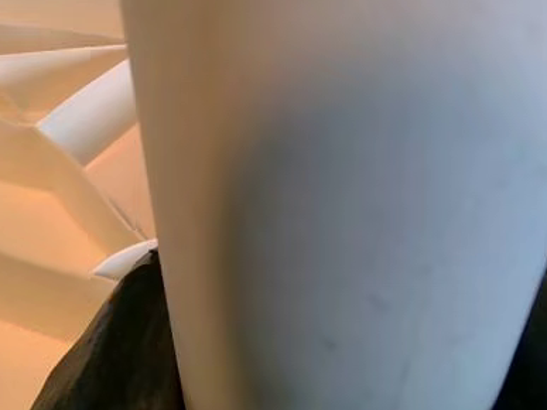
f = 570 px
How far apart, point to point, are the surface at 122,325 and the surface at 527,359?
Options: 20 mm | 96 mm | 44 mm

44 mm

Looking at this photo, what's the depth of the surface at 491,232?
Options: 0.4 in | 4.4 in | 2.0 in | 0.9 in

2.0 in

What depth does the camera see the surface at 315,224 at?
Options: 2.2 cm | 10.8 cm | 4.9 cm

4.9 cm

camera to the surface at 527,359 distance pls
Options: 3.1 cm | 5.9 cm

5.9 cm

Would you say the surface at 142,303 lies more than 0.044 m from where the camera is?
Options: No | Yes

Yes

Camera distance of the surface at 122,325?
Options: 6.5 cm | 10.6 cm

6.5 cm

